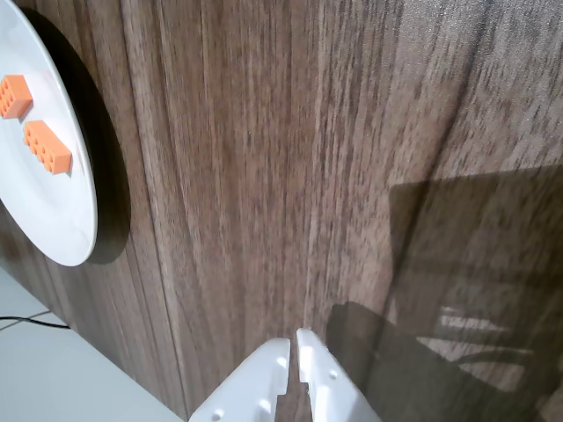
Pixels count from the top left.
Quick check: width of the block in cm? 1.9
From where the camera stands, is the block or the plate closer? block
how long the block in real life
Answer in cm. 4.3
